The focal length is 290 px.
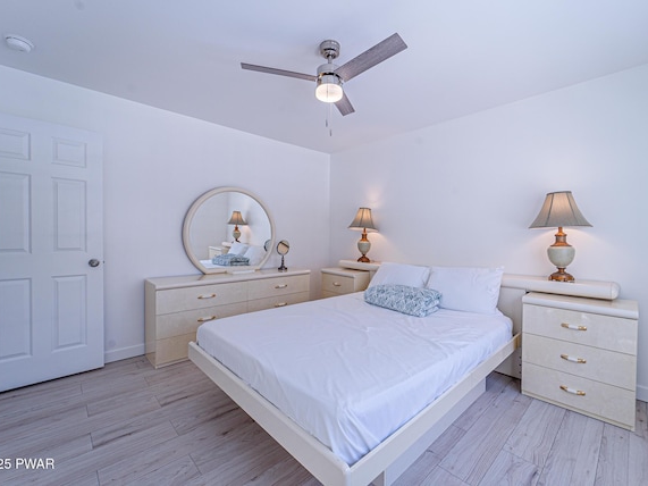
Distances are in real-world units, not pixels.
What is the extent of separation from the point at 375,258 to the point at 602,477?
2.79 metres

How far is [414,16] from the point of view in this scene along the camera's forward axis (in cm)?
165

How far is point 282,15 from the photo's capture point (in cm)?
169

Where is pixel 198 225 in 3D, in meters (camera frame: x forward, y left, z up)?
(3.30, 1.40, 0.20)

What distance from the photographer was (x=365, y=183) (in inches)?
158

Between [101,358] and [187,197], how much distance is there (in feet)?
5.60

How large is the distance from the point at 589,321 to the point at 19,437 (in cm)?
368

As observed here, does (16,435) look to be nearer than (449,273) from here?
Yes

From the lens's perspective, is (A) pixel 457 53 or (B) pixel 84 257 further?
(B) pixel 84 257

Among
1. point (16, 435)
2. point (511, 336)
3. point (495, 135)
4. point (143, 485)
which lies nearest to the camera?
point (143, 485)

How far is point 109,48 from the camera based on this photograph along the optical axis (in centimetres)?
206

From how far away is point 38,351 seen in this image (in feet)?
7.92

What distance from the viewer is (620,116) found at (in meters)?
2.17

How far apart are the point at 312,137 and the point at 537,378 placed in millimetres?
3364

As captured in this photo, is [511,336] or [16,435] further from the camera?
[511,336]

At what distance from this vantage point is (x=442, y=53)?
6.48 ft

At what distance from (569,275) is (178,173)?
148 inches

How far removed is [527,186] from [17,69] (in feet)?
14.4

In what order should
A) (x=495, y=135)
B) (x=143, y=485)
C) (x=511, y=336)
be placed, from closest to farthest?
(x=143, y=485)
(x=511, y=336)
(x=495, y=135)

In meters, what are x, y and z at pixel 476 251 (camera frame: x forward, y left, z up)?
(2.93, -1.55, -0.09)

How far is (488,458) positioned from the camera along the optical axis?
159 cm

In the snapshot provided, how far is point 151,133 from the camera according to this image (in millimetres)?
2999

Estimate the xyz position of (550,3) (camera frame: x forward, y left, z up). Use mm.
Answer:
(1542, -1230, 1291)
